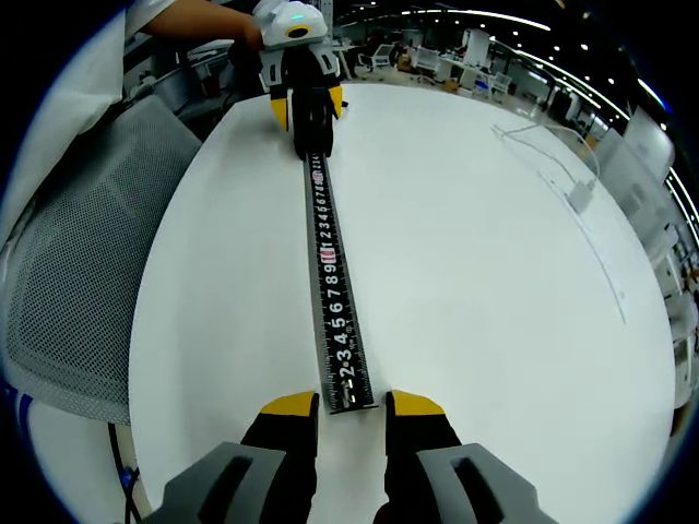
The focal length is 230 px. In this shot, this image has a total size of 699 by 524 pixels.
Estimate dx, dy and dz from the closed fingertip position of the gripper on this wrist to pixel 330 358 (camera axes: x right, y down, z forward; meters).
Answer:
(-0.017, -0.014, 0.003)

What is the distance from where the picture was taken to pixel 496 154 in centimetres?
27.5

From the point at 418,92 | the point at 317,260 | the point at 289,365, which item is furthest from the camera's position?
the point at 418,92

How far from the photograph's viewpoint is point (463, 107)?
382 millimetres

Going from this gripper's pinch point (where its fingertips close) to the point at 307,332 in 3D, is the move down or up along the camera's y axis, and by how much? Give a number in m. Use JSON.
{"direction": "up", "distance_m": 0.026}

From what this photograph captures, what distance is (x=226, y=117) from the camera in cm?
35.5

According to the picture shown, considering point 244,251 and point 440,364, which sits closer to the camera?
point 440,364

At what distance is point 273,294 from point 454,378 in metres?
0.139

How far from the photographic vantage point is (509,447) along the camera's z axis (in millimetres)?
105

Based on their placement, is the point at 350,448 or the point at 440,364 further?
the point at 440,364

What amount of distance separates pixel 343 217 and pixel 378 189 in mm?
52

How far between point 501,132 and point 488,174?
8.90 inches

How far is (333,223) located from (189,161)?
319mm

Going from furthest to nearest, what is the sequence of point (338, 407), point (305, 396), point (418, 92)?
1. point (418, 92)
2. point (338, 407)
3. point (305, 396)

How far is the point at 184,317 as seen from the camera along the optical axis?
146mm

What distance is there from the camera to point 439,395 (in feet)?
0.421

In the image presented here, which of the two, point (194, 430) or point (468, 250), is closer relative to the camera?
point (194, 430)

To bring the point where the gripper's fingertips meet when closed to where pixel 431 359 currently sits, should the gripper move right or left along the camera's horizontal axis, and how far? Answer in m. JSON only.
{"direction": "right", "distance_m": 0.049}

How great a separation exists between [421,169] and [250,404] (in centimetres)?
27.1

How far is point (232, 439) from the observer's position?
0.108 metres

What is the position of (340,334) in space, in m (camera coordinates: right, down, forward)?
(-0.007, 0.035, 0.137)

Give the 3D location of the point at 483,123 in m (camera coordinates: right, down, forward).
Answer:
(0.268, -0.313, 0.340)

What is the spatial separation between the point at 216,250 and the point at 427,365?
0.619 feet

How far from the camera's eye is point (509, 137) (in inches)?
12.93

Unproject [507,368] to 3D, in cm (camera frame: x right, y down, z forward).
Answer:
(11.6, 6.8, 13.5)

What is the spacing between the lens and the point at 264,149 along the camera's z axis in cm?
25.1

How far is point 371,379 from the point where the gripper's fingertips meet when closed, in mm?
12
